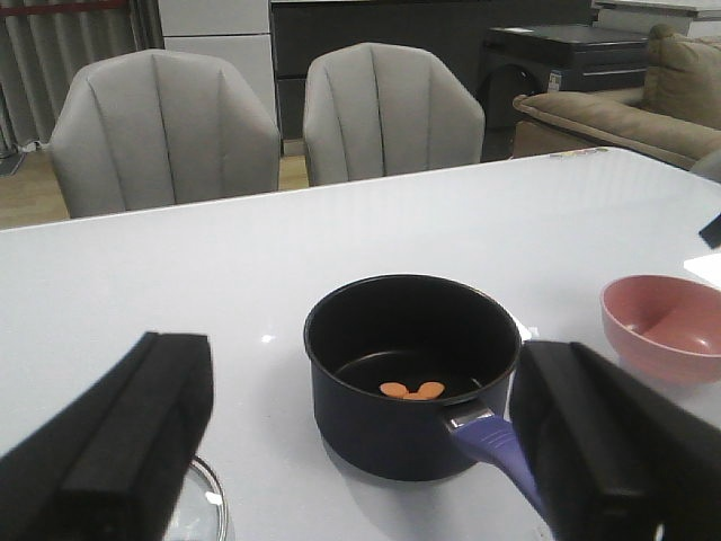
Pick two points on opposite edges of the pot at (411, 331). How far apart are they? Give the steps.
Physical size ≈ 17.6 cm
Edges: (404, 275), (429, 479)
Size in pixels = √((429 - 404)² + (479 - 275)²) = 206 px
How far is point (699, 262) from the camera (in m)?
0.71
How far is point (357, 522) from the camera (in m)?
0.38
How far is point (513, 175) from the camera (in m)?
1.00
